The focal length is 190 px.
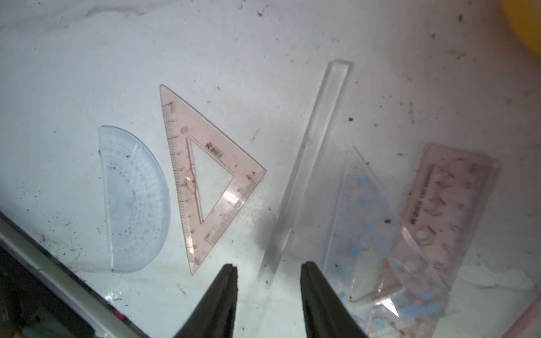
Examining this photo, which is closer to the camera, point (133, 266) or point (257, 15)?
point (257, 15)

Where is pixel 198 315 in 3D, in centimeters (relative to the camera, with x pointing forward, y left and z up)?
(6.3, 2.3, -4.7)

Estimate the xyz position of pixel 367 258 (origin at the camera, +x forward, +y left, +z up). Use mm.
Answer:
(106, -55, -48)

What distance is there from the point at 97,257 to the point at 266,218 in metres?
0.15

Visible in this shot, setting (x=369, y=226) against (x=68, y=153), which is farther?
(x=68, y=153)

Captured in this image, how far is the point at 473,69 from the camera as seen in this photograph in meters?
0.09

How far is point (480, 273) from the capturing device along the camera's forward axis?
9.4 cm

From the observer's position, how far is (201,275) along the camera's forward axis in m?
0.13

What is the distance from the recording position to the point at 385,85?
0.312 ft

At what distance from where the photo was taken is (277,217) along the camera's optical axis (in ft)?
0.38

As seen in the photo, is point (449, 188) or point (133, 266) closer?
point (449, 188)

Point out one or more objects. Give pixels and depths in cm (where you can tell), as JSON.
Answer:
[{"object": "bluish protractor", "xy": [131, 198], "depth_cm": 14.0}, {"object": "pink set square", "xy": [210, 140], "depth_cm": 12.0}, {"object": "clear straightedge", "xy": [316, 146]}, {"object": "pink stencil straightedge", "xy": [448, 205], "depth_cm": 9.4}, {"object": "blue-dotted set square", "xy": [362, 210], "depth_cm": 10.4}]

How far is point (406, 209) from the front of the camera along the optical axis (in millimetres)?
99

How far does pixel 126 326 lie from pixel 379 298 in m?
0.19

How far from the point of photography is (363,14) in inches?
3.71

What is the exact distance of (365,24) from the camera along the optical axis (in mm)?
94

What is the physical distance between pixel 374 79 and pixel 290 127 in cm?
4.7

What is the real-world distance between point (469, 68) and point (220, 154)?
5.16 inches
